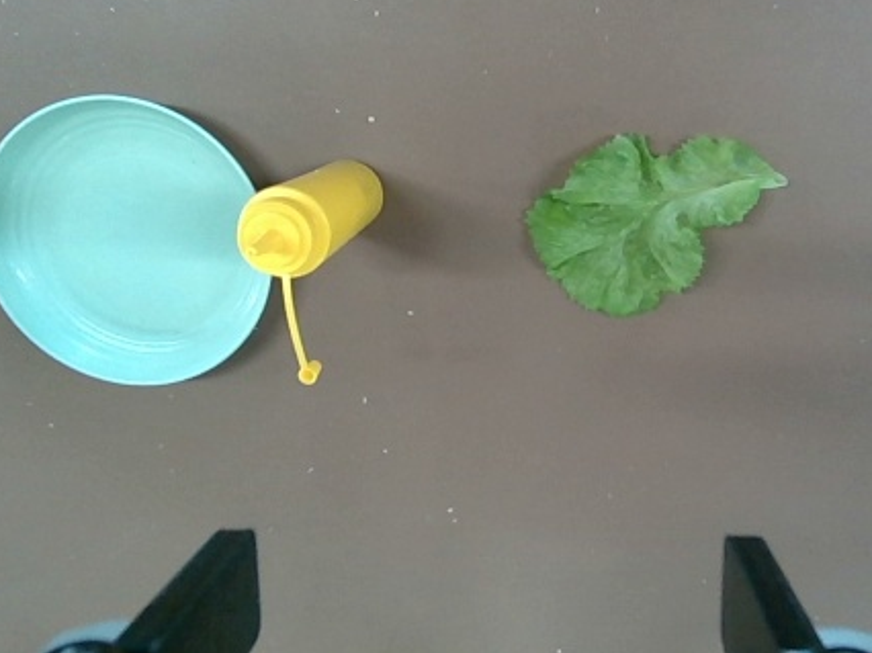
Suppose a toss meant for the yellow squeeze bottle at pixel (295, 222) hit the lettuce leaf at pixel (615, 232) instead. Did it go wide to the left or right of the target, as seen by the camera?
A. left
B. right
B. right
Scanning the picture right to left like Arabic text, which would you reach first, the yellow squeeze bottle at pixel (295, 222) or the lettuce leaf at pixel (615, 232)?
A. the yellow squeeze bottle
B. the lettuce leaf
B. the lettuce leaf
